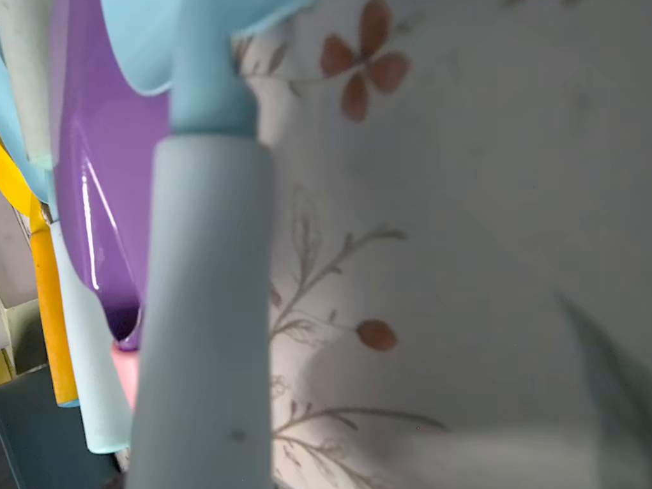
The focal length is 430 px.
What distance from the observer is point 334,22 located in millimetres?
69

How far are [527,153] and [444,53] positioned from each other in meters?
0.015

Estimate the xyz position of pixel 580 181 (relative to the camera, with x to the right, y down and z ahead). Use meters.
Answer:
(0.026, -0.006, 0.057)

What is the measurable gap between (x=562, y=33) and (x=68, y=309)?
0.637ft

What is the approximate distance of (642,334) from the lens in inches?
2.31

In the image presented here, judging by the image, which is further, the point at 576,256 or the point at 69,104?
the point at 69,104

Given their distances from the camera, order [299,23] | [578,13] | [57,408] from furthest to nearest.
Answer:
[57,408] > [299,23] > [578,13]

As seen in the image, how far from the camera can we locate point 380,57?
2.63 inches

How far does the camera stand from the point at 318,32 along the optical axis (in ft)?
0.235

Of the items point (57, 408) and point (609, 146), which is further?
point (57, 408)

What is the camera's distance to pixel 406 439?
0.282ft

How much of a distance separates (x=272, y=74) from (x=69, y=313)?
158 mm

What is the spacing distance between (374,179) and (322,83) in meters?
0.017

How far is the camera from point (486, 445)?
0.075 meters

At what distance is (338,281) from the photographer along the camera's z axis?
8.5 centimetres

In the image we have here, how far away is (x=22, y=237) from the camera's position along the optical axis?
1.071 ft

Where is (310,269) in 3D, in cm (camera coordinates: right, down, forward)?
(-0.4, 0.5, 8.9)

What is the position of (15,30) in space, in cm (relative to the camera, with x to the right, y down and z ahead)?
(-10.1, -6.7, 12.0)

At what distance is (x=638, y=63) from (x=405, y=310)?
40 mm

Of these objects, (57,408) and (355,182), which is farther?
(57,408)

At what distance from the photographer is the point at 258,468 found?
0.065 m

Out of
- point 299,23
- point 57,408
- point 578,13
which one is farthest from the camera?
point 57,408

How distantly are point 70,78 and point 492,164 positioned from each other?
0.288 feet
